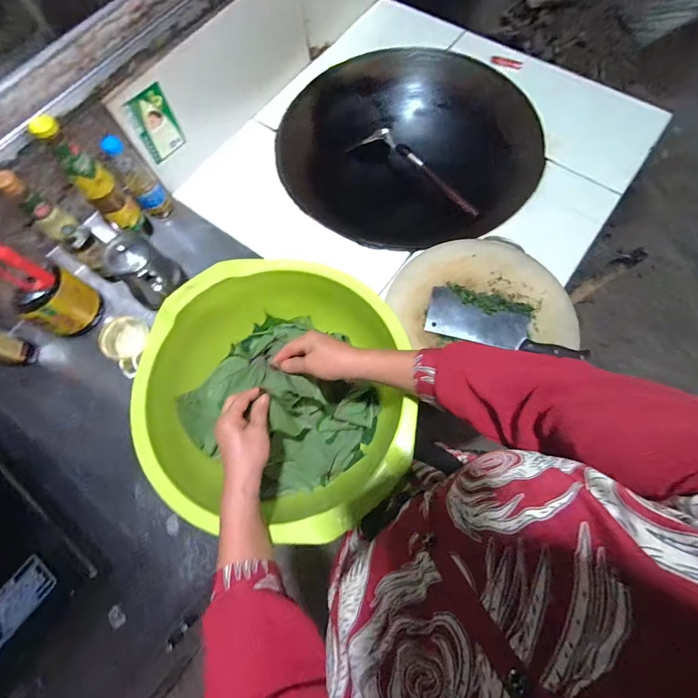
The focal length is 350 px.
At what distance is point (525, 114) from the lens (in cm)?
85.8

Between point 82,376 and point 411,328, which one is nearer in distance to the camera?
point 411,328

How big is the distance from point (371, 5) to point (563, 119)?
65.1cm

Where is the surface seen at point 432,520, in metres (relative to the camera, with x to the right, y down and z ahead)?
(0.066, 0.136, 0.277)

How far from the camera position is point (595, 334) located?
64.22 inches

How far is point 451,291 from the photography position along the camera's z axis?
682mm

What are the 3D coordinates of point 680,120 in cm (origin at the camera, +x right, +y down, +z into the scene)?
(169.5, -117.0, 178.8)

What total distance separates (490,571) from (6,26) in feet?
3.15

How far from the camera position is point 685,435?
0.718ft

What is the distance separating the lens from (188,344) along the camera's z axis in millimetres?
564

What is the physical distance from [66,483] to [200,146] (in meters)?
0.79

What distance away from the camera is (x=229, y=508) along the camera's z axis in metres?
0.39

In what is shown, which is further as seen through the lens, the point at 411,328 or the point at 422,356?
the point at 411,328

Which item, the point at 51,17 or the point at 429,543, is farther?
the point at 51,17

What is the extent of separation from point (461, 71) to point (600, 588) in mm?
1125

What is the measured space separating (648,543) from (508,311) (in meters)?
0.55

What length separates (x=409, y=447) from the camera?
0.45m

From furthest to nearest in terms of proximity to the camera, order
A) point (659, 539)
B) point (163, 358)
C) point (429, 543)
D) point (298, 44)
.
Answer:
point (298, 44) → point (163, 358) → point (429, 543) → point (659, 539)

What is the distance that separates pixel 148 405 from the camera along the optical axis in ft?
1.63

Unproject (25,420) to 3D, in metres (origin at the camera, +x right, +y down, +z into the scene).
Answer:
(-0.677, 0.150, 0.731)

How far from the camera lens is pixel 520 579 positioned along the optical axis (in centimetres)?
19.8

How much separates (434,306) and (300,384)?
1.043ft

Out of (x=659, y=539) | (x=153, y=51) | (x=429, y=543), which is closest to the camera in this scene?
(x=659, y=539)
